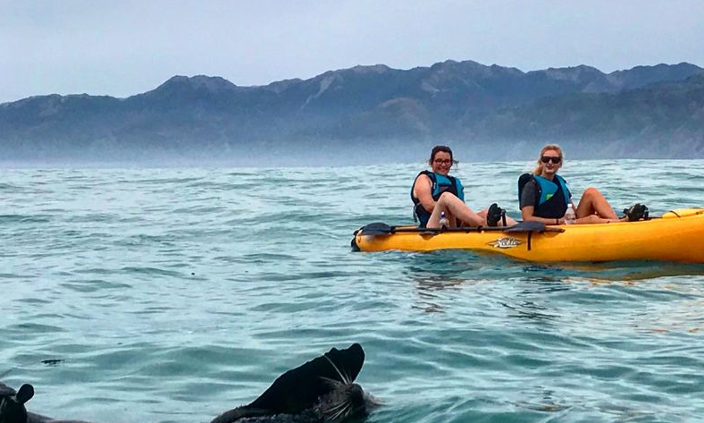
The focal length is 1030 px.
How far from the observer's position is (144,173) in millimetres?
38963

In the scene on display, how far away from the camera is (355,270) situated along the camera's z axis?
12.7m

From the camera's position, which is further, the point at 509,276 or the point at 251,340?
the point at 509,276

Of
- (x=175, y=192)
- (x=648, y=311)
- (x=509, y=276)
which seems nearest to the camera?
(x=648, y=311)

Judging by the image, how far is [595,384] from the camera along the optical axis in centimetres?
679

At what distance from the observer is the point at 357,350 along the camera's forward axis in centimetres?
541

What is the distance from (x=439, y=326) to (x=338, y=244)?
276 inches

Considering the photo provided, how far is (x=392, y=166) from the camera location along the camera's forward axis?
47.4 meters

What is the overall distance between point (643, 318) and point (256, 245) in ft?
26.2

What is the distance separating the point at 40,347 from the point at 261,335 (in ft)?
6.03

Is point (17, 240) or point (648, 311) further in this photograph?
point (17, 240)

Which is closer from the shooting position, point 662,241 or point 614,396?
point 614,396

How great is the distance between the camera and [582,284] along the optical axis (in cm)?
1112

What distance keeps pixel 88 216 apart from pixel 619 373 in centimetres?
1568

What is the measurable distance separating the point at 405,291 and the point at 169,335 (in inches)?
117

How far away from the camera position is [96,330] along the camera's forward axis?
9.36m

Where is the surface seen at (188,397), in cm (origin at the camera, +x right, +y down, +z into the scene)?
(-109, 124, 690)

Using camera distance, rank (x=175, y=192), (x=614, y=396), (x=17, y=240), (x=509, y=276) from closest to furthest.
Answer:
(x=614, y=396)
(x=509, y=276)
(x=17, y=240)
(x=175, y=192)

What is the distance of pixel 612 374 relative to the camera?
7.05 m

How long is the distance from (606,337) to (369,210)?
42.4ft

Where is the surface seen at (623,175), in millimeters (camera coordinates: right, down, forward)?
(7936, -1046, 29998)

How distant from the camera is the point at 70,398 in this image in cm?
694

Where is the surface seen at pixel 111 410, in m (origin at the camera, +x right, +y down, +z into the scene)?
(-1.55, 1.28, 6.65)
